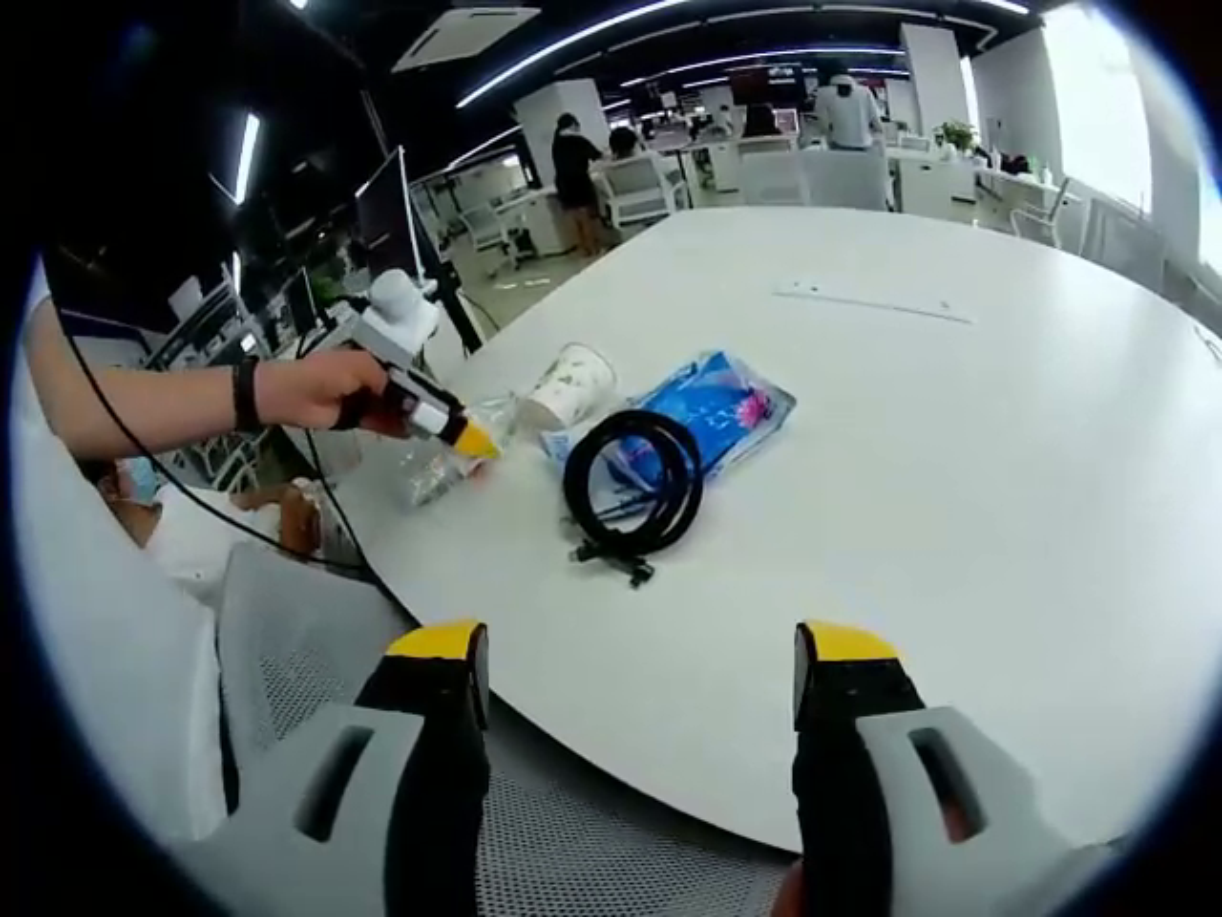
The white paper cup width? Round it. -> Approximately 6 cm.
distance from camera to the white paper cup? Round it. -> Depth: 39 cm.
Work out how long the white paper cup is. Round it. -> It's 9 cm long.
